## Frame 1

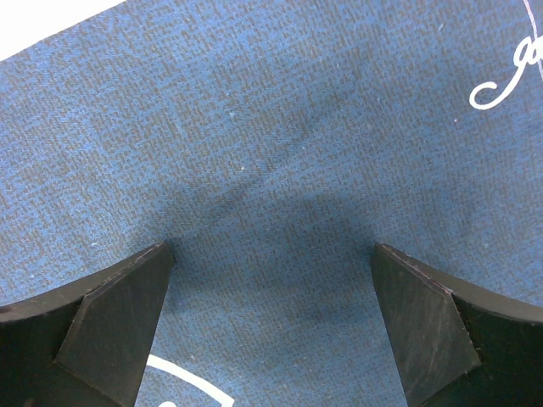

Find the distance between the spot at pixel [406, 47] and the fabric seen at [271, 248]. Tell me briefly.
That's roughly 101 mm.
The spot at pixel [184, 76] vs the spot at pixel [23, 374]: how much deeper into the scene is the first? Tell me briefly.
74 mm.
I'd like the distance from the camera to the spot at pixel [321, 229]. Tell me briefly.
Approximately 147 mm.
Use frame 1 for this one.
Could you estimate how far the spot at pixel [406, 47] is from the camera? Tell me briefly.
Depth: 137 mm.
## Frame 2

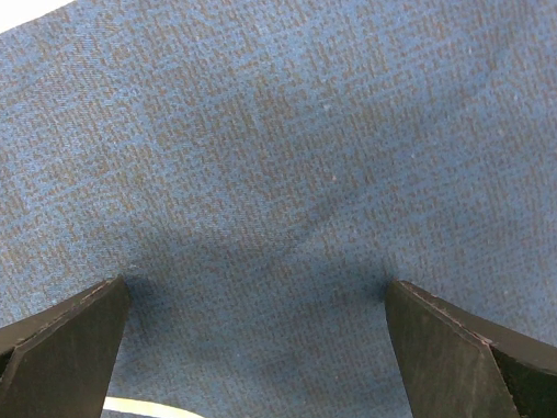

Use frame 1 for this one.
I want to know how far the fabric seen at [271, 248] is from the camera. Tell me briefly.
Approximately 148 mm.
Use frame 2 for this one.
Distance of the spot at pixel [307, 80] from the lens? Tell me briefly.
140 mm, roughly.
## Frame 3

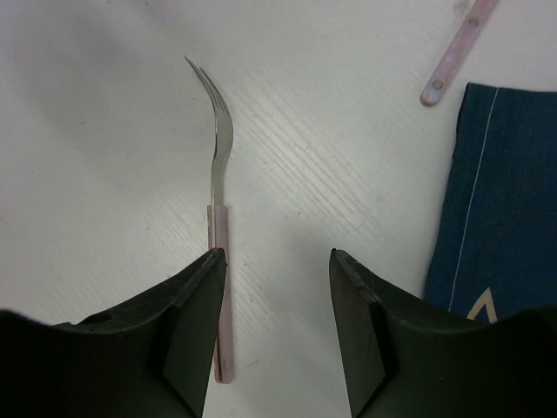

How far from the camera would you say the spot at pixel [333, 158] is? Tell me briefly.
Its depth is about 225 mm.
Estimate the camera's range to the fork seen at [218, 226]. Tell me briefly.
I'd say 232 mm.
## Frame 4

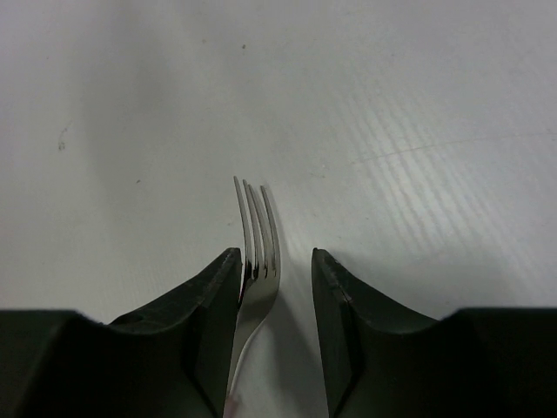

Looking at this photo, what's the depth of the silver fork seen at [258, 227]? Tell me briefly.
167 mm from the camera.
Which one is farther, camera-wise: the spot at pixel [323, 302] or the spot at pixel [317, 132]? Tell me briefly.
I'd go with the spot at pixel [317, 132].
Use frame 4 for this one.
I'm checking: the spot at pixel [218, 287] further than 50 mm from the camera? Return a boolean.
true
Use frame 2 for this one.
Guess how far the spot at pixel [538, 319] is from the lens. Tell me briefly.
About 155 mm.
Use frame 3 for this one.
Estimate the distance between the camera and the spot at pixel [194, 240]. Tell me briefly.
It's about 233 mm away.
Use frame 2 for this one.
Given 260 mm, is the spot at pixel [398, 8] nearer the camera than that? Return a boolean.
true
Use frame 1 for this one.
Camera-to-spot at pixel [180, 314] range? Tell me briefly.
Roughly 153 mm from the viewpoint.
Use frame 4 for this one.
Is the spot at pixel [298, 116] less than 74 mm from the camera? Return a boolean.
false
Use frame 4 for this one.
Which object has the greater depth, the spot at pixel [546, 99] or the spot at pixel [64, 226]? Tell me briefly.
The spot at pixel [64, 226] is further away.
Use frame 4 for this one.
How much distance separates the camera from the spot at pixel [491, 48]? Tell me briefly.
About 137 mm.
